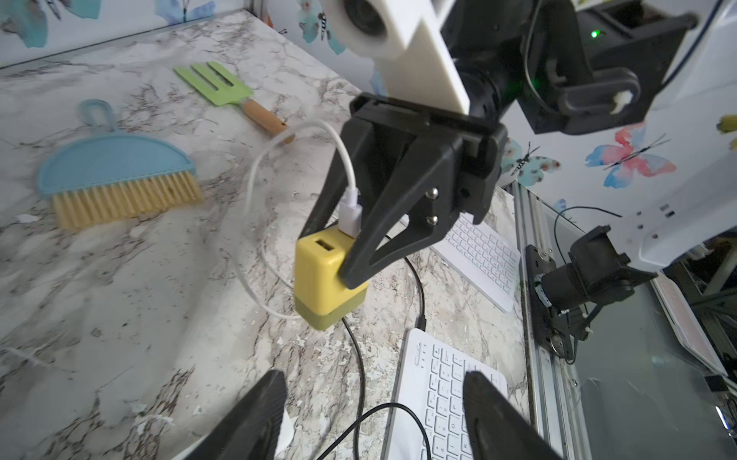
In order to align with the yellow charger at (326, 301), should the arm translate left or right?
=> left
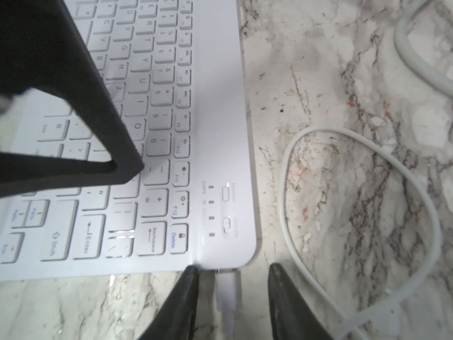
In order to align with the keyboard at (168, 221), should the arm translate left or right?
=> left
